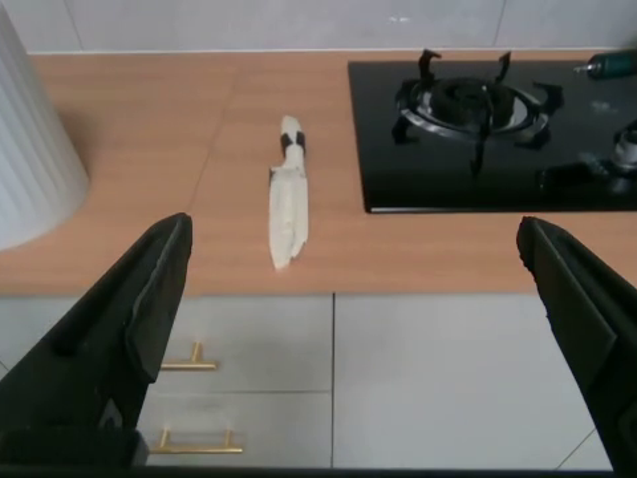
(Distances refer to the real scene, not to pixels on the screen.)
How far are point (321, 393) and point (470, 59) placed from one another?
66.4 centimetres

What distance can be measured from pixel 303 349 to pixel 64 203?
314 millimetres

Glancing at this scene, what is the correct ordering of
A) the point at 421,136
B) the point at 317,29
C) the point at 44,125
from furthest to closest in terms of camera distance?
the point at 317,29
the point at 421,136
the point at 44,125

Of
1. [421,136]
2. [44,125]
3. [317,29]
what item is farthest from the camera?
[317,29]

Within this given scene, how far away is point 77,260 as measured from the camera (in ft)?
1.423

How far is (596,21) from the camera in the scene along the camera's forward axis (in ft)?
2.700

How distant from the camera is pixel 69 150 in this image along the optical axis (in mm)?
468

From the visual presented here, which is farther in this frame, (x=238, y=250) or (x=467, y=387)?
(x=467, y=387)

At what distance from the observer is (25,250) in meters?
0.444

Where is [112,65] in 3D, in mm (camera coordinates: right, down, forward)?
(-383, -321, 803)

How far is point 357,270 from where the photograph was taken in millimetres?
426

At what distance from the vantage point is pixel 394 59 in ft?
2.665

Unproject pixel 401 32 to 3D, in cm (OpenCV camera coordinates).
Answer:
(16.1, -40.0, 83.2)

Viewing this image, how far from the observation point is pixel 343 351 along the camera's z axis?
1.760 ft

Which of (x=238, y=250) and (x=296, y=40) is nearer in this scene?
(x=238, y=250)

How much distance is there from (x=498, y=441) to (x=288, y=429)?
14.37 inches

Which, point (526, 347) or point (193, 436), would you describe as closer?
point (526, 347)

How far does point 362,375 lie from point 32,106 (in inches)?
19.03

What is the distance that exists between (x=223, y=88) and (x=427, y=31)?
415 mm

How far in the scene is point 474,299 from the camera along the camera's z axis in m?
0.447

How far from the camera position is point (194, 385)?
1.925 feet

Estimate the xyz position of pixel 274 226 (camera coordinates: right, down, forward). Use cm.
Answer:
(-4.6, -1.3, 45.4)

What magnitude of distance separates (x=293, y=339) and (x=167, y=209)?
209 millimetres
